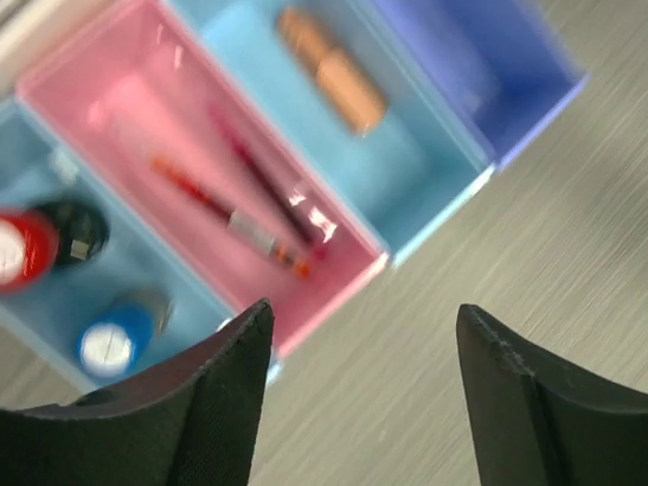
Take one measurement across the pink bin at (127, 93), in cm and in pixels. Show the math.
True size: about 16.9 cm
Edge pixels: (78, 33), (330, 312)
Apparent size = sqrt((330 - 78)^2 + (312 - 33)^2) = 376 px
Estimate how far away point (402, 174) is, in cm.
31.0
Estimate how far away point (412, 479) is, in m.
0.35
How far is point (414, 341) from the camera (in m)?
0.33
